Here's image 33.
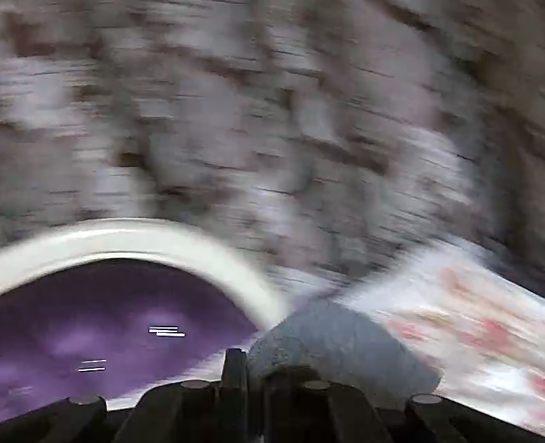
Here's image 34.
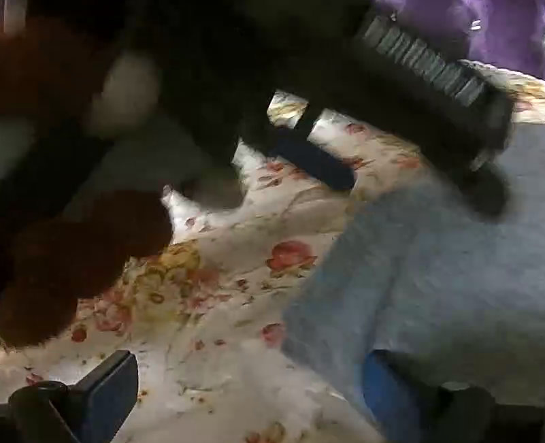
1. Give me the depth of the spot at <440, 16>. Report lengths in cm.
51.2 centimeters.
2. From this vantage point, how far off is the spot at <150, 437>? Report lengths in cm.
16.8 centimeters.
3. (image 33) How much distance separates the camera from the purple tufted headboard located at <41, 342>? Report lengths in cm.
50.6 centimeters.
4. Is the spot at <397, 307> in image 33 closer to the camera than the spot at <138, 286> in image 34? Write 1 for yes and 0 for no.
0
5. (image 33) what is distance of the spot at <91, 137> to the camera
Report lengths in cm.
50.5 centimeters.
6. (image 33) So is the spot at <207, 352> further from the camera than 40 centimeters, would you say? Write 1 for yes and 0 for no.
1
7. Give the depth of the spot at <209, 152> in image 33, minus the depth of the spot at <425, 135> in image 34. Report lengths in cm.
40.1 centimeters.
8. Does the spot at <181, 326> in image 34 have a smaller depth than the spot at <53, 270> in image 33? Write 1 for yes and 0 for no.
1
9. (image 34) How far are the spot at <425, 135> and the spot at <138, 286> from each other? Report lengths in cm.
15.9 centimeters.
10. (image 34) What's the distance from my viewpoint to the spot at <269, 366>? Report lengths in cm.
18.8 centimeters.
